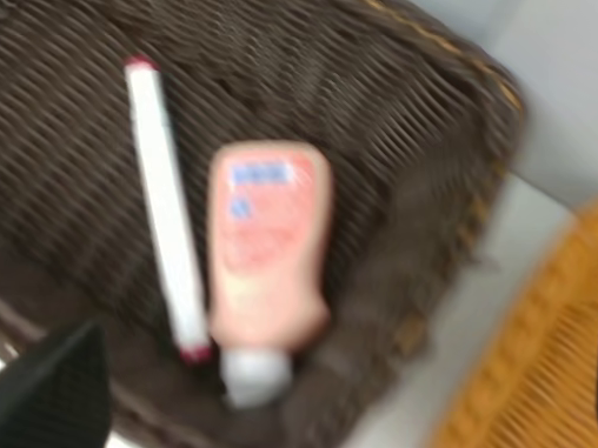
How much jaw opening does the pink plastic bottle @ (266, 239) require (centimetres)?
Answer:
4.9 centimetres
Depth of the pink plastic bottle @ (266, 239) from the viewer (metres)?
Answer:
0.304 metres
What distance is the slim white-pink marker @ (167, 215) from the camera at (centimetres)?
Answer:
33.1 centimetres
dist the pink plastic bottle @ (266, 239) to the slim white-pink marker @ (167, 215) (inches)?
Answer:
2.2 inches
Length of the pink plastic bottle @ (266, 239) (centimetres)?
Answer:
11.0 centimetres
